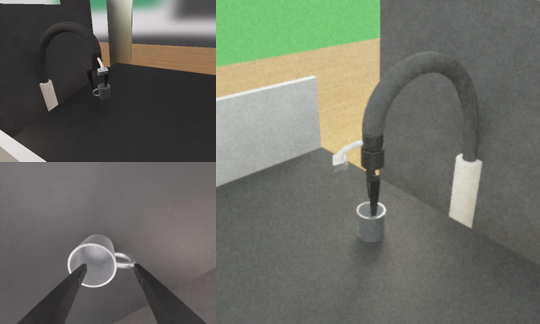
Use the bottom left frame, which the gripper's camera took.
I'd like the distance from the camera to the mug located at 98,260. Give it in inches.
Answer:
roughly 8.1in
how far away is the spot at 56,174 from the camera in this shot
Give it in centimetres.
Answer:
roughly 16.4cm
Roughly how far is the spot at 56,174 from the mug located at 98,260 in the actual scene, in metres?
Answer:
roughly 0.189m
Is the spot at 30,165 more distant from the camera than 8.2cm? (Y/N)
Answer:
Y
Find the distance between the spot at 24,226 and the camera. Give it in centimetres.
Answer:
roughly 18.9cm
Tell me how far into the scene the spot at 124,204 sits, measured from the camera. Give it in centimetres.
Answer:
roughly 17.7cm
